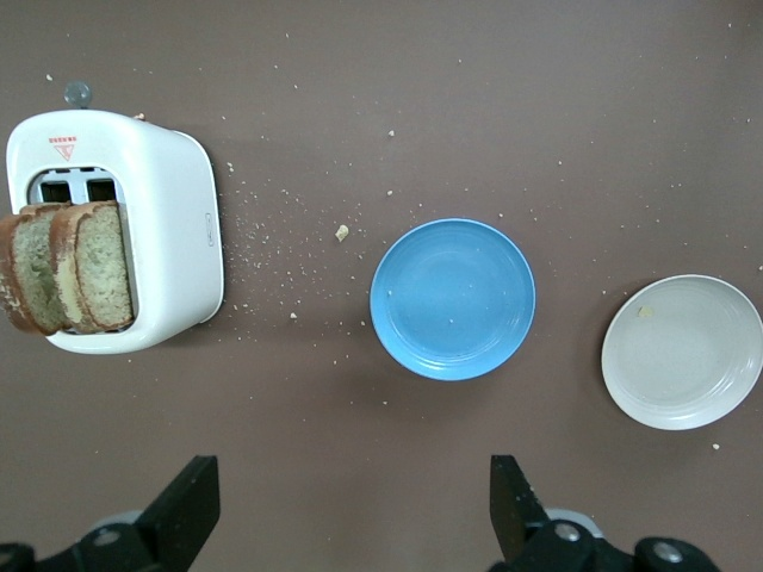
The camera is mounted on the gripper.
Is it false that the toaster sits right of the photo's centre? yes
Is the statement 'the toaster is to the left of the gripper, as the camera sees it' true or false? true
